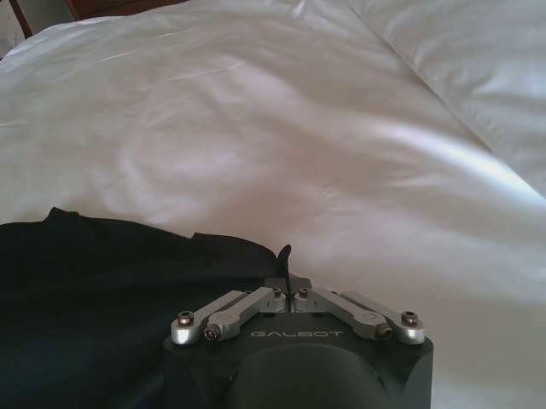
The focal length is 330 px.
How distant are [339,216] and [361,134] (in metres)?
0.12

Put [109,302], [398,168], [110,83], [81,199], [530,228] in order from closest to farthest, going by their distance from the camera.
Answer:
[530,228] → [109,302] → [398,168] → [81,199] → [110,83]

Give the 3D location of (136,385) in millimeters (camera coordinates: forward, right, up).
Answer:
(214, -85, -115)

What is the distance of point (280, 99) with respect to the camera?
452mm

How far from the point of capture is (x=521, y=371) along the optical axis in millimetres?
176

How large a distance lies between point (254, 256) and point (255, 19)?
2.273 ft

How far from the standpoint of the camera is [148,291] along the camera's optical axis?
0.28m

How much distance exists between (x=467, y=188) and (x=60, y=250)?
38.0cm

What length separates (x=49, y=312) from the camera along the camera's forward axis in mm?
259

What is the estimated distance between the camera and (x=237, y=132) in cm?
42.1

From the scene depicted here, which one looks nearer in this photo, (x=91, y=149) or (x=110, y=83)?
(x=91, y=149)

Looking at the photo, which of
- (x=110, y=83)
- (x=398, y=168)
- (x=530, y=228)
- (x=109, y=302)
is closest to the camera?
(x=530, y=228)

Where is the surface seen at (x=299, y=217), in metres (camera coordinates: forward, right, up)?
(0.302, 0.027, -0.009)

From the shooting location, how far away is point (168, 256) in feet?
0.97

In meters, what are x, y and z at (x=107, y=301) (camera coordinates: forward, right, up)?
(0.274, -0.133, -0.078)

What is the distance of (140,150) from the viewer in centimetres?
44.1

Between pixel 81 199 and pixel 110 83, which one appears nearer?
pixel 81 199

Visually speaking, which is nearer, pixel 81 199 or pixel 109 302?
pixel 109 302

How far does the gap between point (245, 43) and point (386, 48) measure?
0.27 m

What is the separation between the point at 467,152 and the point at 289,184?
0.16 m

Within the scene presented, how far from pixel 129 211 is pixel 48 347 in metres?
0.16

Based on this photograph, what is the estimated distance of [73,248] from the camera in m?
0.33

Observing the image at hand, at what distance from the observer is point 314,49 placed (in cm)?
57.0
